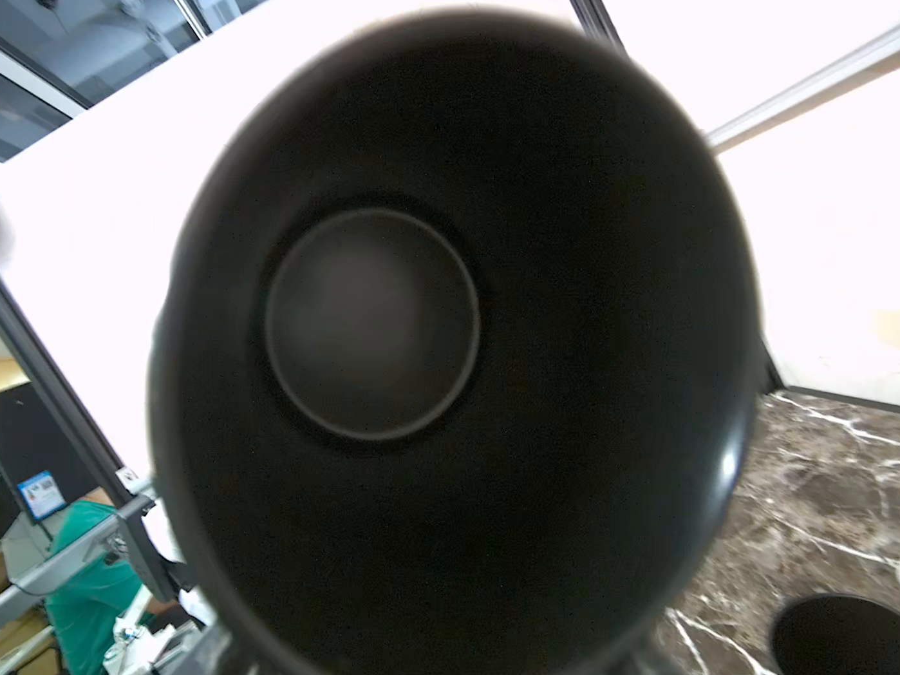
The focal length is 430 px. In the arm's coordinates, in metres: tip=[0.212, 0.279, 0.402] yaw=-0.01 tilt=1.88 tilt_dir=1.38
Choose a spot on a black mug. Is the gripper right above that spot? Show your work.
Black mug: pixel (855, 657)
Going straight down, the gripper lands: below the picture
Gap right in the picture ≈ 0.190 m
Gap up in the picture ≈ 0.205 m
Picture right, in the arm's axes = (cos(yaw), sin(yaw)) = (cos(-0.01), sin(-0.01)) = (1.000, -0.010)
Picture up, in the arm's axes = (-sin(yaw), cos(yaw)) = (0.010, 1.000)
Move = gap right × picture right + gap up × picture up = 0.190 × (1.000, -0.010) + 0.205 × (0.010, 1.000) = (0.192, 0.203) m
Goal = tip + move = (0.212, 0.279) + (0.192, 0.203) = (0.404, 0.482) m
Length of the move = √(0.192² + 0.203²) = 0.279 m
Lined up (within 0.02 m)? 0.279 ≥ 0.02, so no
